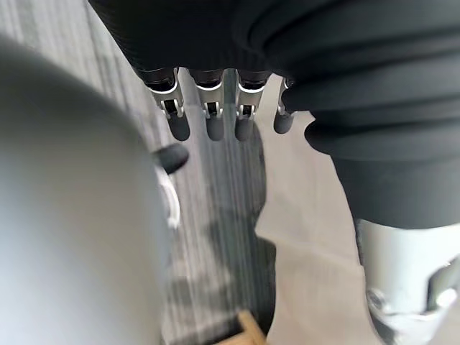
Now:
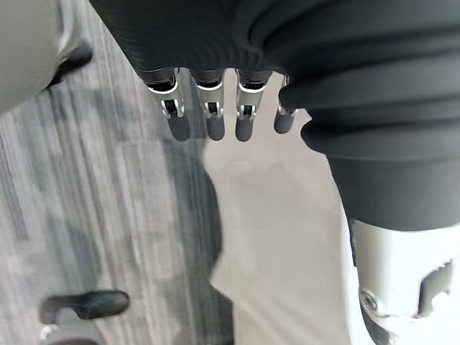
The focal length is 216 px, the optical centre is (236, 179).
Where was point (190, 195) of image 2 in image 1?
[227, 167]
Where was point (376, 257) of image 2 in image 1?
on the gripper
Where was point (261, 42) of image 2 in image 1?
on the gripper
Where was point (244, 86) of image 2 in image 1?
on the gripper
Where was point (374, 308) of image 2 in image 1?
on the gripper
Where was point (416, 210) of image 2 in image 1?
on the gripper
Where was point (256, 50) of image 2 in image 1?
on the gripper
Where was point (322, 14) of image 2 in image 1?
on the gripper
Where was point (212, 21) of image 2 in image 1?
on the gripper
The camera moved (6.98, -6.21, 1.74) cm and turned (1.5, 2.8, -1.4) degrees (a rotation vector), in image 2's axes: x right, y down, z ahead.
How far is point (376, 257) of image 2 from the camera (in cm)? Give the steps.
Same point in image 1: it moves with the camera, so can't triangulate
Depth by eye ≈ 6.2 cm
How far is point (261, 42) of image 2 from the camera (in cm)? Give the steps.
Same point in image 1: it moves with the camera, so can't triangulate
Depth by eye ≈ 6.0 cm
